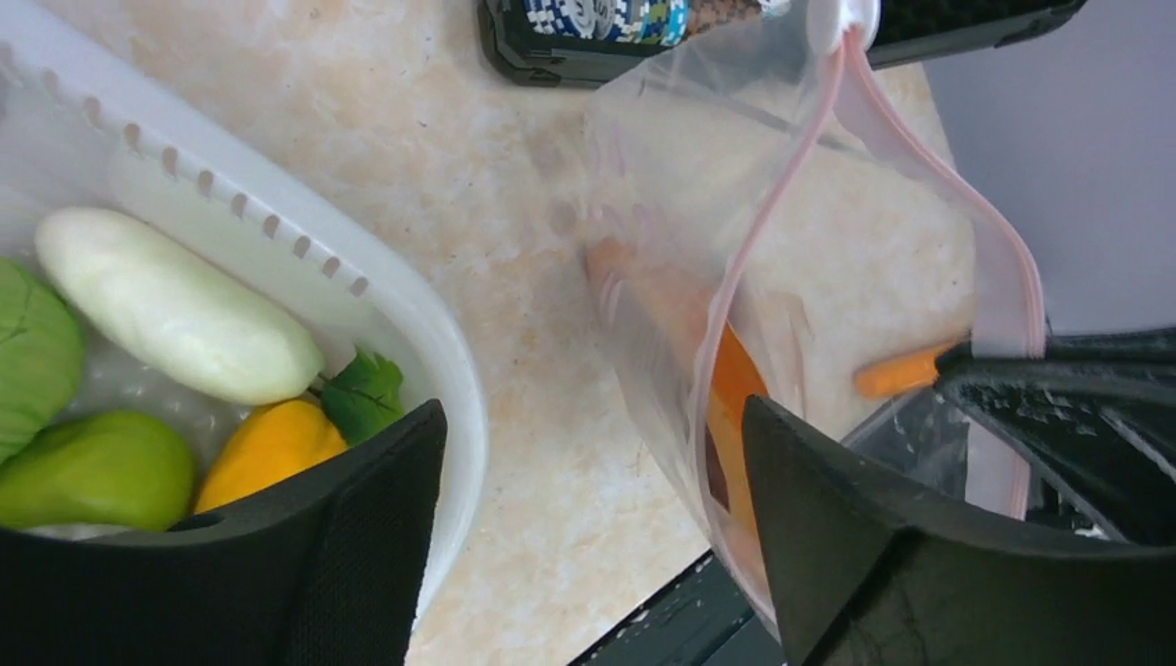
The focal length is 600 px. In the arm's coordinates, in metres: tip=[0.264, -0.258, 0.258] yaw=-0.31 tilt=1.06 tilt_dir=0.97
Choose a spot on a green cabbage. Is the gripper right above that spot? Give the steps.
Green cabbage: pixel (42, 347)
Going straight down, the gripper lands at: (486, 408)
Offset right in the image: about -0.158 m
Offset up in the image: about 0.023 m
Image right, in the arm's axes = (cos(yaw), sin(yaw)) = (cos(-0.31), sin(-0.31)) = (0.952, -0.305)
Image up, in the arm's axes = (-sin(yaw), cos(yaw)) = (0.305, 0.952)
Move = offset right * image right + offset up * image up = -0.158 * (0.952, -0.305) + 0.023 * (0.305, 0.952) = (-0.143, 0.070) m
New position = tip + move = (0.264, -0.258) + (-0.143, 0.070) = (0.121, -0.188) m
Distance to move = sqrt((-0.143)^2 + 0.070^2) = 0.159 m
Lined up (within 0.02 m)? 0.159 >= 0.02, so no
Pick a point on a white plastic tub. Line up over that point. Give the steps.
White plastic tub: pixel (140, 135)
Going straight down, the gripper lands at: (486, 408)
Offset right in the image: about -0.117 m
Offset up in the image: about 0.085 m
Image right, in the arm's axes = (cos(yaw), sin(yaw)) = (cos(-0.31), sin(-0.31)) = (0.952, -0.305)
Image up, in the arm's axes = (-sin(yaw), cos(yaw)) = (0.305, 0.952)
Move = offset right * image right + offset up * image up = -0.117 * (0.952, -0.305) + 0.085 * (0.305, 0.952) = (-0.085, 0.117) m
New position = tip + move = (0.264, -0.258) + (-0.085, 0.117) = (0.179, -0.141) m
Distance to move = sqrt((-0.085)^2 + 0.117^2) = 0.145 m
Already lined up (within 0.02 m)? 0.145 >= 0.02, so no
